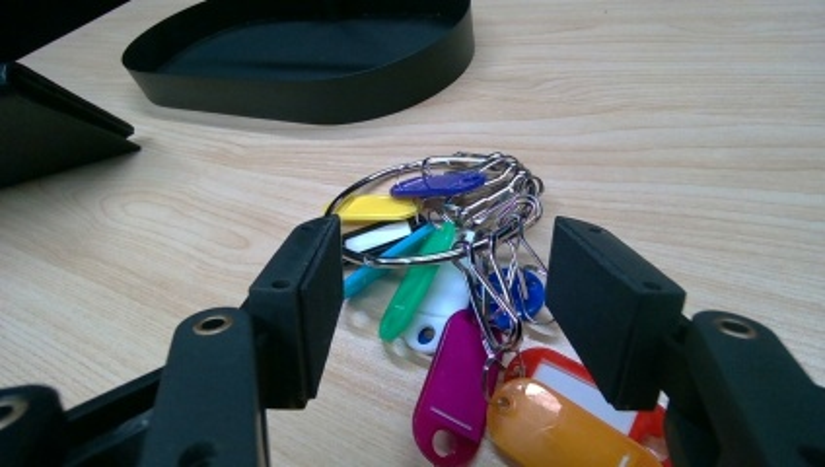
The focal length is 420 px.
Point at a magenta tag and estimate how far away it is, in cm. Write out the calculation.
Position in the image: (450, 407)
Edges: (424, 387), (484, 389)
Size in the image = √((484 − 424)² + (389 − 387)²) = 60 px
Actual size ≈ 1.8 cm
Depth = focal length × actual size ÷ size in the image = 420 × 1.8 ÷ 60 = 12.6 cm
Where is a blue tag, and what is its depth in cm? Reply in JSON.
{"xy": [450, 183], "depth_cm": 18.2}
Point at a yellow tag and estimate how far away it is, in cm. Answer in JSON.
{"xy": [364, 209], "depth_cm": 18.9}
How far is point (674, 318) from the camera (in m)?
0.07
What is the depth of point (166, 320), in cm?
17.7
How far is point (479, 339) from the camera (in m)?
0.13
